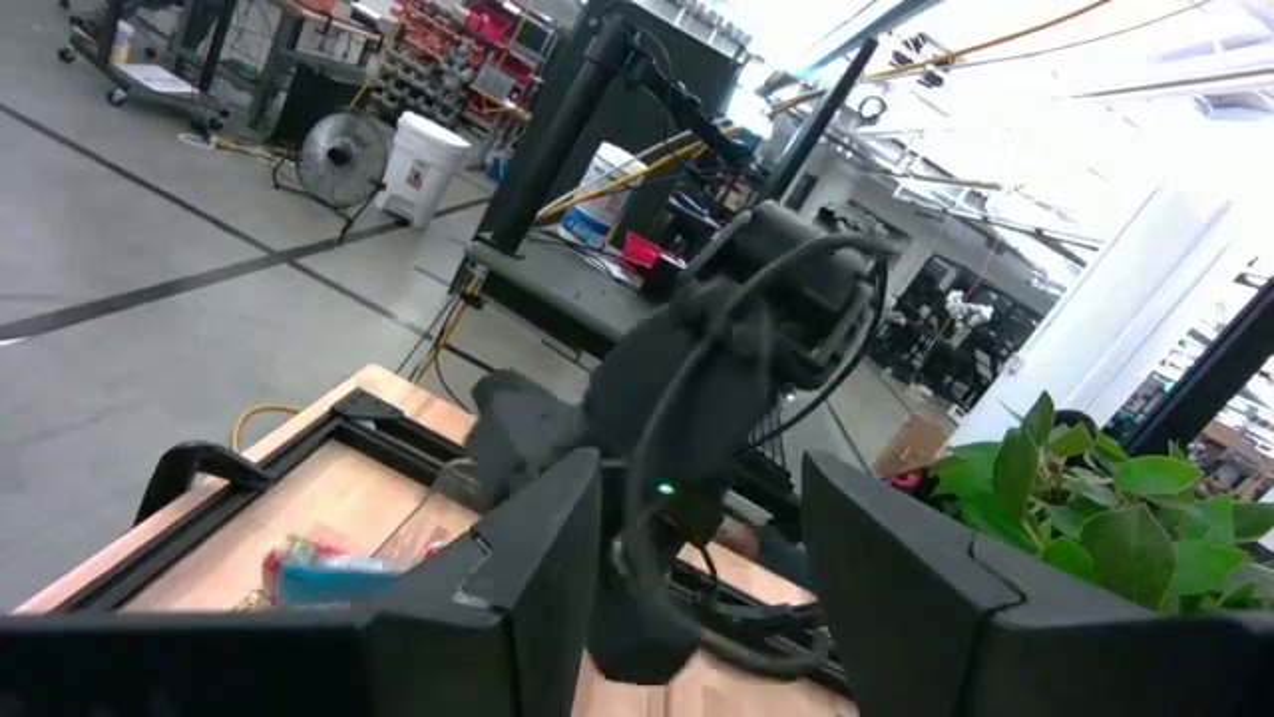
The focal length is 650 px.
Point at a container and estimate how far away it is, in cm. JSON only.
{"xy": [430, 150], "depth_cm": 358.7}
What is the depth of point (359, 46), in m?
4.069
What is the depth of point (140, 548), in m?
0.446
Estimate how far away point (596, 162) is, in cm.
130.2
